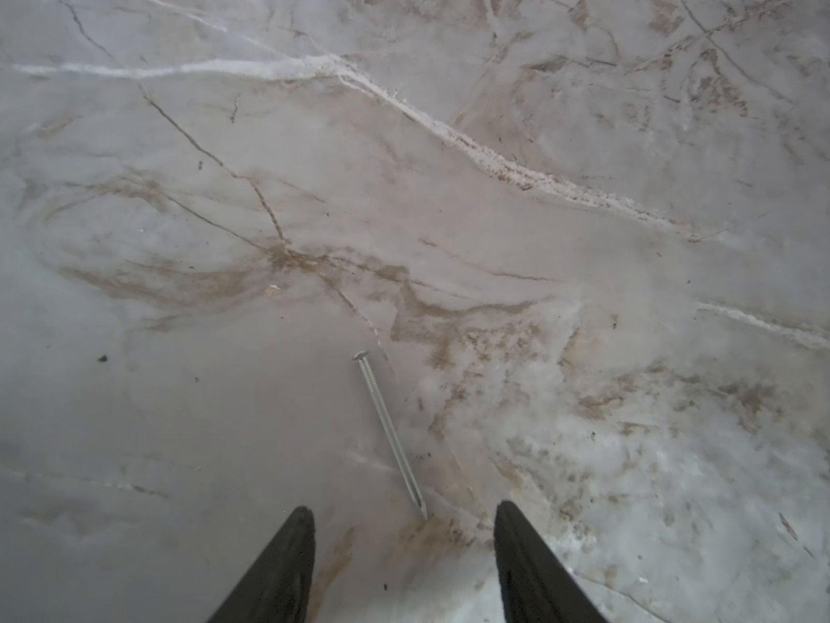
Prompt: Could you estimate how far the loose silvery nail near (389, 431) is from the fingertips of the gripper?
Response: 1.5 in

